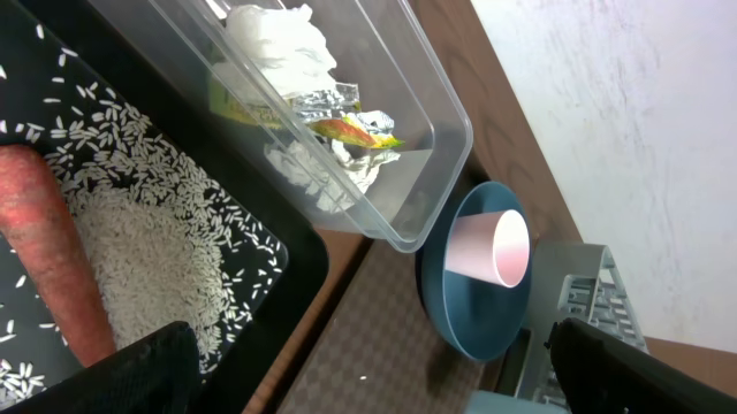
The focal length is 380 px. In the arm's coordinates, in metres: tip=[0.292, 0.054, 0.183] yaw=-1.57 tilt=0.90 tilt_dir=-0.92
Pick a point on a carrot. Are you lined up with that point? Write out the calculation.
Carrot: pixel (37, 223)
Going straight down, the gripper lands at: (153, 269)
Error right in the picture ≈ -0.055 m
Error up in the picture ≈ 0.028 m
Picture right, in the arm's axes = (cos(yaw), sin(yaw)) = (cos(-1.57), sin(-1.57)) = (0.001, -1.000)
Picture up, in the arm's axes = (-sin(yaw), cos(yaw)) = (1.000, 0.001)
Move = error right × picture right + error up × picture up = -0.055 × (0.001, -1.000) + 0.028 × (1.000, 0.001) = (0.028, 0.055) m
Goal = tip + move = (0.292, 0.054) + (0.028, 0.055) = (0.320, 0.109) m
Length of the move = √(0.028² + 0.055²) = 0.062 m
Lined up (within 0.02 m)? 0.062 ≥ 0.02, so no
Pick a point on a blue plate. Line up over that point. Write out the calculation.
Blue plate: pixel (475, 308)
Going straight down, the gripper lands at: (153, 269)
Error right in the picture ≈ 0.360 m
Error up in the picture ≈ -0.077 m
Picture right, in the arm's axes = (cos(yaw), sin(yaw)) = (cos(-1.57), sin(-1.57)) = (0.001, -1.000)
Picture up, in the arm's axes = (-sin(yaw), cos(yaw)) = (1.000, 0.001)
Move = error right × picture right + error up × picture up = 0.360 × (0.001, -1.000) + (-0.077) × (1.000, 0.001) = (-0.077, -0.360) m
Goal = tip + move = (0.292, 0.054) + (-0.077, -0.360) = (0.215, -0.306) m
Length of the move = √((-0.077)² + (-0.360)²) = 0.368 m
Lined up to begin with (within 0.02 m)? 0.368 ≥ 0.02, so no
